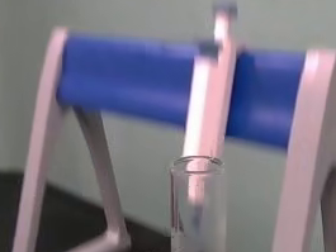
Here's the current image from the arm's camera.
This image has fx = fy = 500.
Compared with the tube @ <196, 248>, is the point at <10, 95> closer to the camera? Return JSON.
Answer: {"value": false}
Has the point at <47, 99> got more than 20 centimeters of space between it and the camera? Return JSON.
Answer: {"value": true}
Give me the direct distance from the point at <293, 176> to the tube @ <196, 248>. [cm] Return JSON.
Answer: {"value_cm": 19.9}
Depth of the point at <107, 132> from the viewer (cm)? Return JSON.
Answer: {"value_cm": 113.8}
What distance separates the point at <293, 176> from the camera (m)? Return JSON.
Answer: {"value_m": 0.338}
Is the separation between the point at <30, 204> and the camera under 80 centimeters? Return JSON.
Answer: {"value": true}
